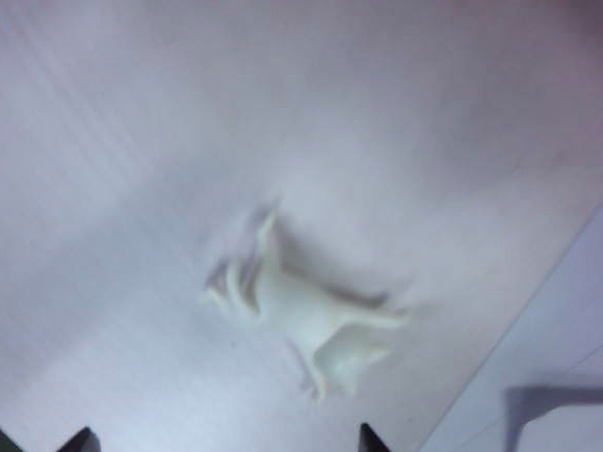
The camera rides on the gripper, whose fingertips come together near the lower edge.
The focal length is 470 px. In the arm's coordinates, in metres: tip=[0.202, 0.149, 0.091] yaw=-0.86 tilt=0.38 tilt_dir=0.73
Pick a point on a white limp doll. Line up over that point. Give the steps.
White limp doll: at (303, 311)
Where the gripper would land: (254, 324)
Offset right in the image: about 0.016 m
Offset up in the image: about 0.005 m
Image right, in the arm's axes = (cos(yaw), sin(yaw)) = (cos(-0.86), sin(-0.86)) = (0.652, -0.758)
Image up, in the arm's axes = (-sin(yaw), cos(yaw)) = (0.758, 0.652)
Move = offset right * image right + offset up * image up = 0.016 * (0.652, -0.758) + 0.005 * (0.758, 0.652) = (0.014, -0.009) m
Goal = tip + move = (0.202, 0.149) + (0.014, -0.009) = (0.216, 0.140) m
Distance to move = sqrt(0.014^2 + (-0.009)^2) = 0.017 m
Lined up to begin with (within 0.02 m)? 0.017 < 0.02, so yes
